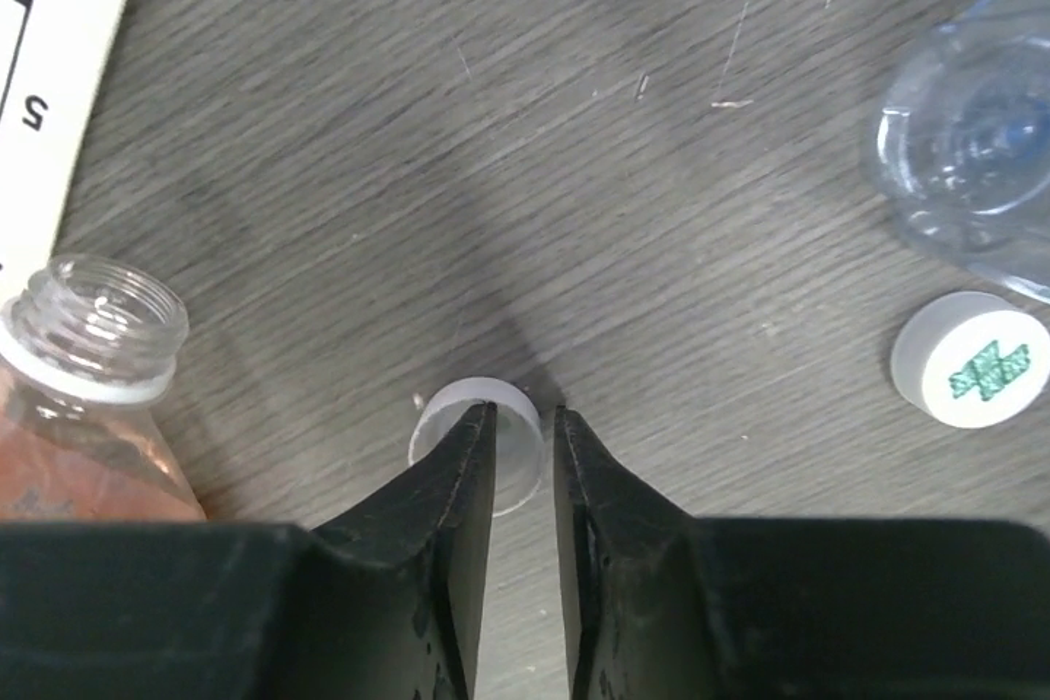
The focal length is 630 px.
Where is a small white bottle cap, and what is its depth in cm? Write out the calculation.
Position in the image: (974, 349)
Edges: (908, 322), (1034, 398)
Span in the image = sqrt((1034 - 908)^2 + (398 - 322)^2) = 147 px
Real span: about 3.2 cm
Distance from the camera = focal length * real span / span in the image = 630 * 3.2 / 147 = 13.7 cm
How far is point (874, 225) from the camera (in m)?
0.139
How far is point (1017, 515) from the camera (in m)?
0.168
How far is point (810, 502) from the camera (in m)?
0.165
